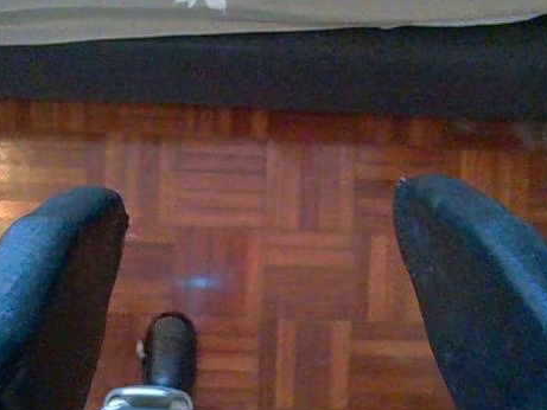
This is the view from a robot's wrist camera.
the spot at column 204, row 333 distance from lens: 26.3 inches
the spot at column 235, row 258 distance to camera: 26.7 inches
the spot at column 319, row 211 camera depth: 27.2 inches
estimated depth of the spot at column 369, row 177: 27.5 inches
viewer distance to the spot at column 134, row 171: 26.6 inches
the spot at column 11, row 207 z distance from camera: 26.0 inches
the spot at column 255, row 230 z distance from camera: 26.9 inches
